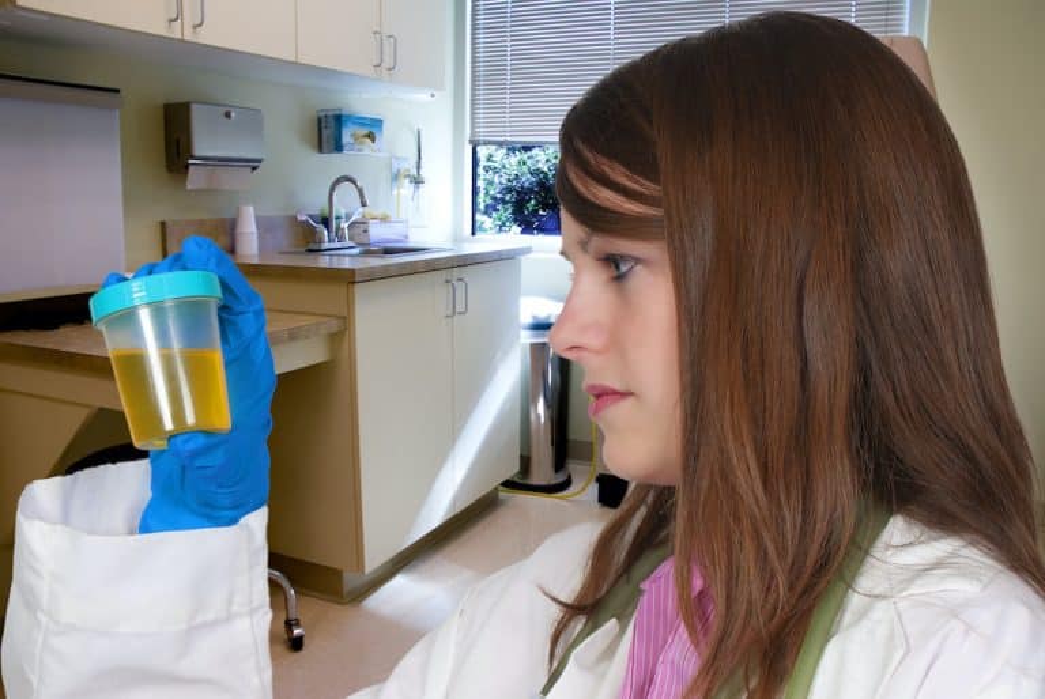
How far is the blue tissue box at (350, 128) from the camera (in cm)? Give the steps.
Edges: (316, 129), (383, 129)
True size ≈ 23.8 cm
Apparent size = 383 - 316 = 67 px
Focal length ≈ 860 px
Depth = focal length * true size / apparent size = 860 * 23.8 / 67 = 305.5 cm
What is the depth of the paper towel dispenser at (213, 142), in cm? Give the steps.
Edges: (164, 139), (263, 139)
True size ≈ 28.3 cm
Apparent size = 263 - 164 = 99 px
Depth = focal length * true size / apparent size = 860 * 28.3 / 99 = 245.8 cm
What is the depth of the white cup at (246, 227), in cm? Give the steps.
Edges: (246, 205), (246, 256)
True size ≈ 16.0 cm
Apparent size = 256 - 205 = 51 px
Depth = focal length * true size / apparent size = 860 * 16.0 / 51 = 269.8 cm
